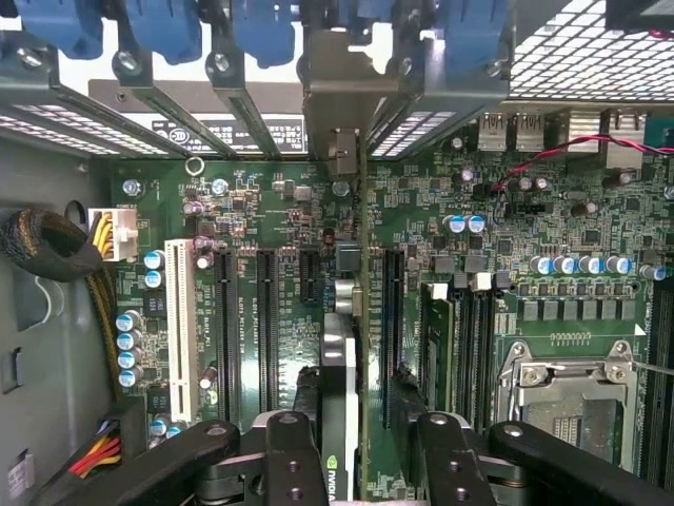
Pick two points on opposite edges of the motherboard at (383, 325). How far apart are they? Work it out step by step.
Physical size ≈ 26.9 cm
Edge pixels: (123, 335), (651, 315)
Size in the image = √((651 − 123)² + (335 − 315)²) = 528 px
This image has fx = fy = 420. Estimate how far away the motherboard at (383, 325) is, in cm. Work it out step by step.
Distance from the camera = focal length × physical size / size in the image = 420 × 26.9 / 528 = 21.4 cm
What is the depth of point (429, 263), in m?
0.21
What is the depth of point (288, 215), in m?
0.20
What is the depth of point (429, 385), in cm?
20.3
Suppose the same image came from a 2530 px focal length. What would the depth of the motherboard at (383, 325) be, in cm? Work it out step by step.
Distance from the camera = focal length × physical size / size in the image = 2530 × 26.9 / 528 = 128.9 cm
